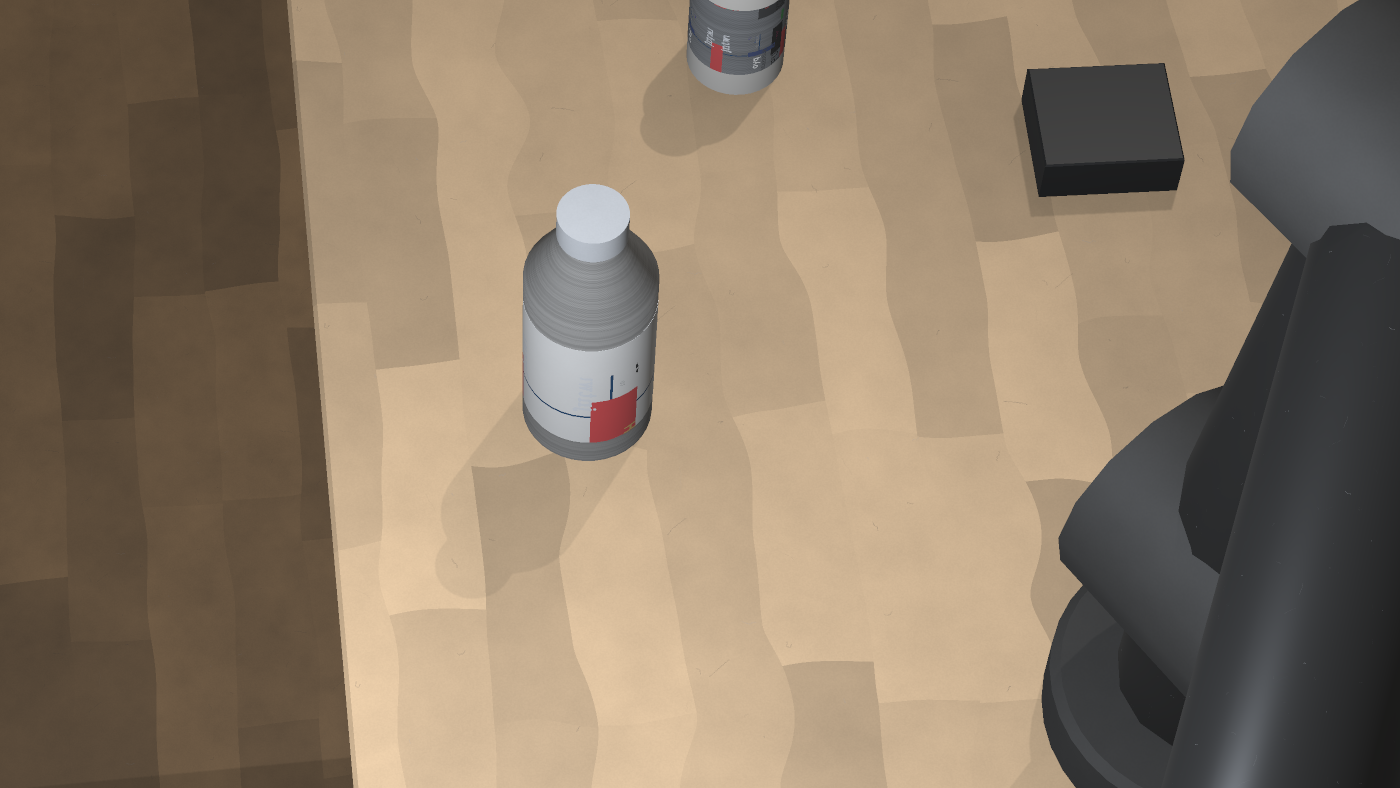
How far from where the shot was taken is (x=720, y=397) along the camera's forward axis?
157.0 cm

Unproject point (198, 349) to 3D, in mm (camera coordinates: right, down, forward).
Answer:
(-345, -31, 2441)

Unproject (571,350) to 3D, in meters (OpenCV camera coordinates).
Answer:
(-0.053, -0.018, 1.478)

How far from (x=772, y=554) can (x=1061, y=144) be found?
247mm

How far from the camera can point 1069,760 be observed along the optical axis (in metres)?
1.460

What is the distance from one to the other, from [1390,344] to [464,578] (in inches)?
19.08

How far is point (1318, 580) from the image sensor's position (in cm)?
114.8

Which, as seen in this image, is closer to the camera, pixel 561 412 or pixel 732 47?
pixel 561 412

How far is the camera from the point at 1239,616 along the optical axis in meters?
1.160

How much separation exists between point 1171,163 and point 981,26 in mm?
127

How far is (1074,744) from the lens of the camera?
144.8 centimetres

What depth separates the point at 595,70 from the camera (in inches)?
65.66

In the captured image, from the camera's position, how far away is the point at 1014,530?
1.539m

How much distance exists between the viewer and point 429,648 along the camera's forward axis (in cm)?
149.4

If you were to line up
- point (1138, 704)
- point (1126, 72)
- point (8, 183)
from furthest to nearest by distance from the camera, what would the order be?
point (8, 183) > point (1126, 72) > point (1138, 704)

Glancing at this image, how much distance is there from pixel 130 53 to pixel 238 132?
10.8 centimetres

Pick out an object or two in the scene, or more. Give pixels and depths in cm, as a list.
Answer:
- bottle (589, 329): 146.5 cm

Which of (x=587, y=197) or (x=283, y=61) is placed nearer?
(x=587, y=197)
